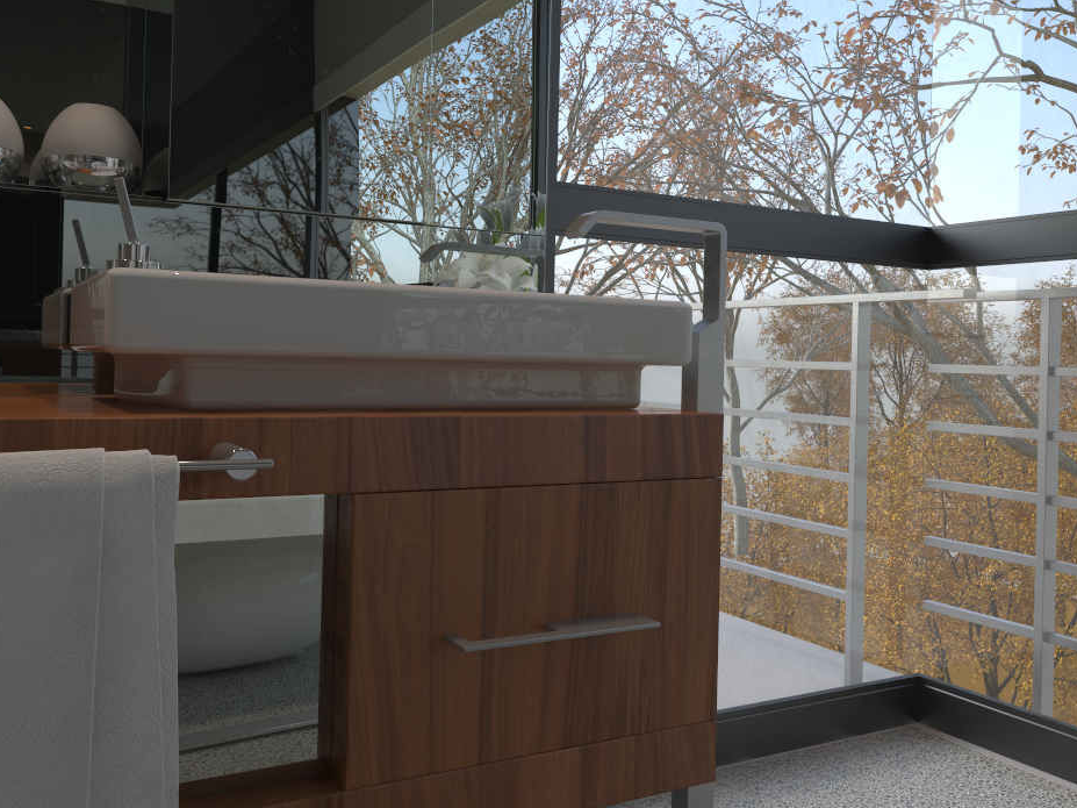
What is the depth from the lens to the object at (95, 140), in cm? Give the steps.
Edges: (36, 157), (141, 157)
Real span parallel to the image plane ~ 15.3 cm
Span in the image = 141 - 36 = 105 px
Focal length ~ 1030 px
Depth = focal length * real span / span in the image = 1030 * 15.3 / 105 = 150.1 cm
